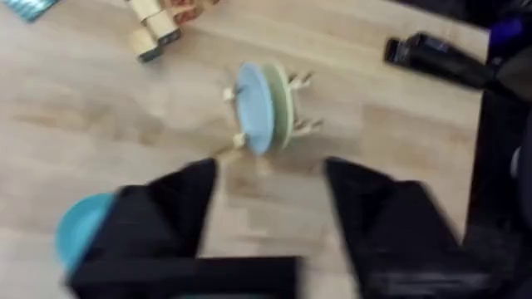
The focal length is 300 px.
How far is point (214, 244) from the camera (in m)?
0.422
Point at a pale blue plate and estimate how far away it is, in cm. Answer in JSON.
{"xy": [253, 95], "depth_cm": 37.5}
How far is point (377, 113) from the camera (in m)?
0.480
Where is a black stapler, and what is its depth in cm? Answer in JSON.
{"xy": [426, 54], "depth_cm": 44.7}
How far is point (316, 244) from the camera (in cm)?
44.7
